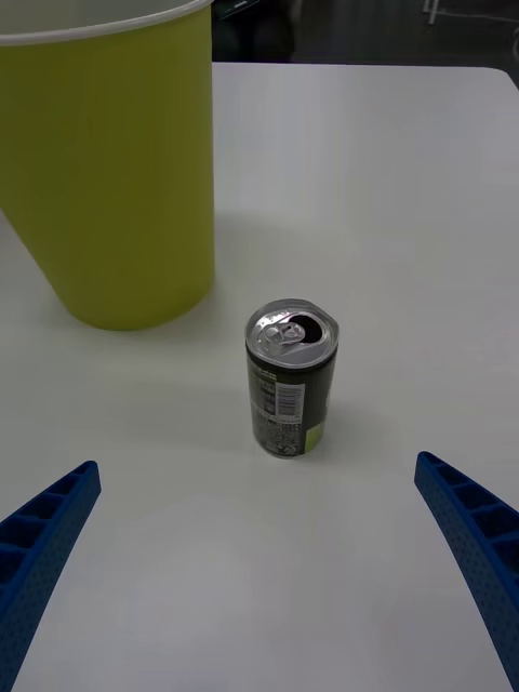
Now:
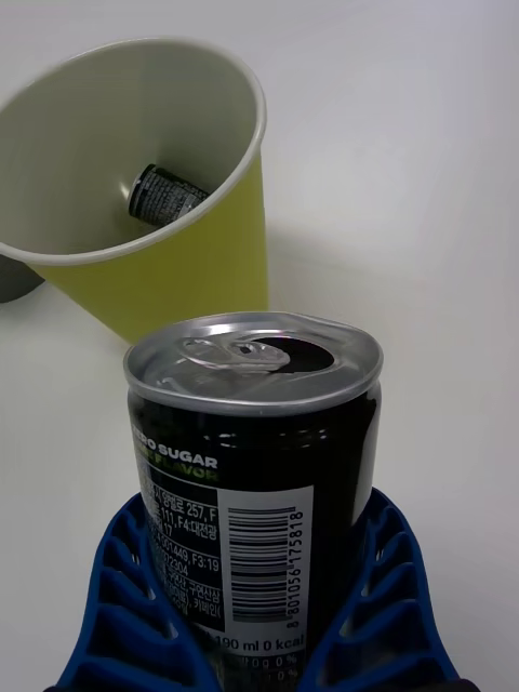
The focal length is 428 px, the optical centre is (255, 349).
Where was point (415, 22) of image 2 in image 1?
[291, 86]
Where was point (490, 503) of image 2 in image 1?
[485, 378]
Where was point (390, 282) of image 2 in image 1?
[327, 233]
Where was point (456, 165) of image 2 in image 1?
[355, 158]
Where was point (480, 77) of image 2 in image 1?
[353, 111]
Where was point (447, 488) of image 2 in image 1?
[440, 374]
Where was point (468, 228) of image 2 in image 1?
[380, 193]
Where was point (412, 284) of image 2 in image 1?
[346, 232]
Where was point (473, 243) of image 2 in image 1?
[387, 202]
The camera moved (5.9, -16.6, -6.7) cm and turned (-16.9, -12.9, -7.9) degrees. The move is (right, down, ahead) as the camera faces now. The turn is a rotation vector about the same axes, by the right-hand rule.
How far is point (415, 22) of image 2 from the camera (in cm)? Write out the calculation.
In image 1: (291, 86)
Lens distortion: too large to triangulate
Depth by eye ≈ 62.6 cm
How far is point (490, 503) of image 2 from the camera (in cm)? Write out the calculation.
In image 1: (485, 378)
Lens distortion: small
Without the rotation = (485, 378) rotated by (16.9, 12.9, 7.9) degrees = (635, 289)
Parallax in y = 289 - 503 = -214 px
Pixels from centre = 289 - 349 = -60 px
Depth = (focal length * move down - pixels from centre * move ahead) / parallax = (428 * (-16.6) - (-60) * (-6.7)) / (-214) = (-7104.8 - 402) / (-214) = -7506.8 / (-214) = 35.1 cm
